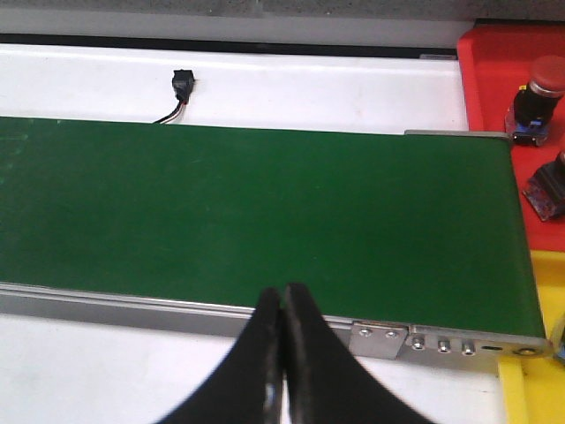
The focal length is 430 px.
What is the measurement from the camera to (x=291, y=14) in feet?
1.49

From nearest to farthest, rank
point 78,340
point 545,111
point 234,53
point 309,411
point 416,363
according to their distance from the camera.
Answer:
point 309,411 < point 416,363 < point 78,340 < point 545,111 < point 234,53

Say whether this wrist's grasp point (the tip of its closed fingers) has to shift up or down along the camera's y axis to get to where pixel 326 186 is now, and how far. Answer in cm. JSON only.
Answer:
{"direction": "up", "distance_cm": 4.3}

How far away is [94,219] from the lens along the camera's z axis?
315mm

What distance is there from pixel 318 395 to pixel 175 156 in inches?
11.57

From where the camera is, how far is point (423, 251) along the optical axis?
28.3 cm

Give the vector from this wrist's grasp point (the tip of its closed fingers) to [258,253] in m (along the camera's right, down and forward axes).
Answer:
(-0.017, 0.003, 0.175)

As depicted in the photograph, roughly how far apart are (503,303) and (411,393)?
3.66 inches

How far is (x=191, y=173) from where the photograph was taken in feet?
1.08

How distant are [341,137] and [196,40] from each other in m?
0.27

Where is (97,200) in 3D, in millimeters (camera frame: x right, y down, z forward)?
(-135, -1, 323)

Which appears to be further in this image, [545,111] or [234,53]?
[234,53]

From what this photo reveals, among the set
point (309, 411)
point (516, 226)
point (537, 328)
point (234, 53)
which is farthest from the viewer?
point (234, 53)

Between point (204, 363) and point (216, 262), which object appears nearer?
point (216, 262)

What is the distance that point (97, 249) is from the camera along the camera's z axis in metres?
0.30

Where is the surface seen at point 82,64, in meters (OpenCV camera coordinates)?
(-0.235, -0.163, 0.523)

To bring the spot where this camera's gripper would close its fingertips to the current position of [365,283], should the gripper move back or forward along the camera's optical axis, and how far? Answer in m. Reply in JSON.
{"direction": "forward", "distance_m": 0.158}

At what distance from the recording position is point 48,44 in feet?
1.80

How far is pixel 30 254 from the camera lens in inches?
11.95

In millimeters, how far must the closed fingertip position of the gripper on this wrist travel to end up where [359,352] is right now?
210

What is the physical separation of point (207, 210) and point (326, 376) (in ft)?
0.81

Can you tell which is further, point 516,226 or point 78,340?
point 78,340

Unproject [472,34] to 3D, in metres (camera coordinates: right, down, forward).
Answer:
(0.197, -0.171, 0.447)

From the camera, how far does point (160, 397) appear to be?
31.4 cm

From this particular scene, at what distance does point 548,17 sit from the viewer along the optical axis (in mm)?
414

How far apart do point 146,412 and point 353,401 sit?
29.2 cm

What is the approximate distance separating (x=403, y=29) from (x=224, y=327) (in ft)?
1.17
